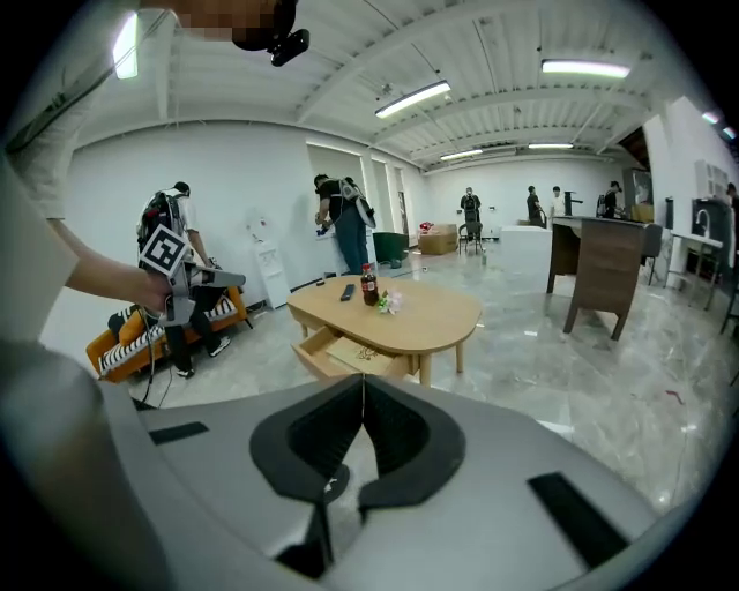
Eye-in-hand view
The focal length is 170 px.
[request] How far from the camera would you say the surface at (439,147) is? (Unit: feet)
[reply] ~12.5 feet
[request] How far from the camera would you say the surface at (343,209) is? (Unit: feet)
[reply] ~7.0 feet
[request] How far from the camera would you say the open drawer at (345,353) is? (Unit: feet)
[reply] ~1.8 feet
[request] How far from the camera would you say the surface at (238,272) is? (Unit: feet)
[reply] ~6.6 feet
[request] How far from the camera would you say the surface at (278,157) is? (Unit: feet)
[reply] ~7.0 feet
